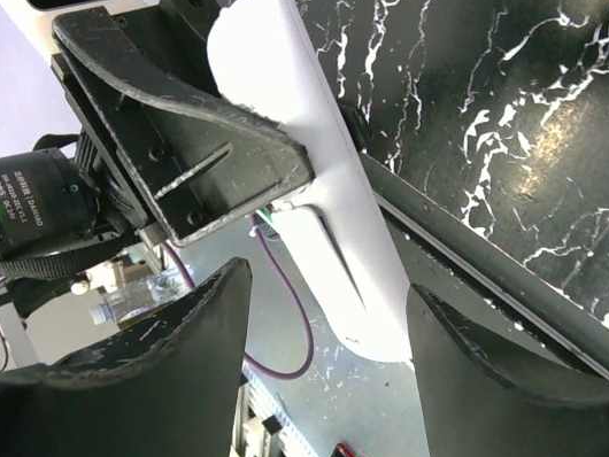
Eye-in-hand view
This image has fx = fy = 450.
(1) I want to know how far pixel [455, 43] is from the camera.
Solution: 29.3 cm.
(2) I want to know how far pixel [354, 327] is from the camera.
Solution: 17.0 cm.
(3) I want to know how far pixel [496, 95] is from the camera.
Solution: 28.1 cm.
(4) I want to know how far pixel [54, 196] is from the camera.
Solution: 23.9 cm.
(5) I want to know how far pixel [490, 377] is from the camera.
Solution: 7.6 cm.
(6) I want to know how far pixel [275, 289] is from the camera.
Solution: 61.3 cm.
